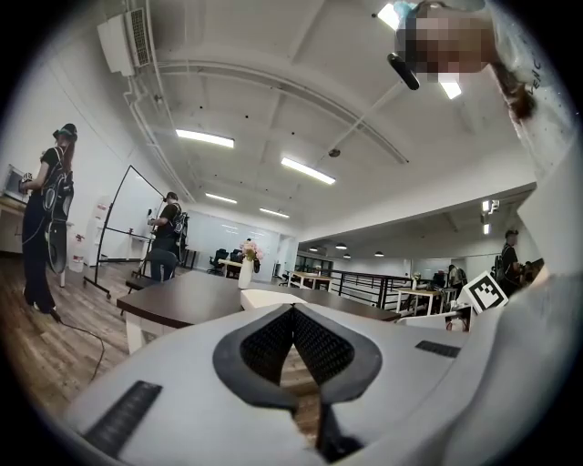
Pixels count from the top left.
Prompt: Next: the white vase at (246, 271) or the point at (191, 267), which is closer to the camera?
Response: The white vase at (246, 271).

Prompt: How far is the white vase at (246, 271) to the point at (368, 227) (meters)?
Response: 3.31 meters.

Prompt: Would you say the point at (383, 137) is behind the point at (268, 298), depth-wise, from the camera's view? True or false?
Response: True.

Prompt: Would you say the point at (368, 227) sits under 2 meters away from the camera? True or false?
Response: False.

Prompt: please estimate depth for the point at (278, 273)
Answer in meters.
Response: 6.08 meters.

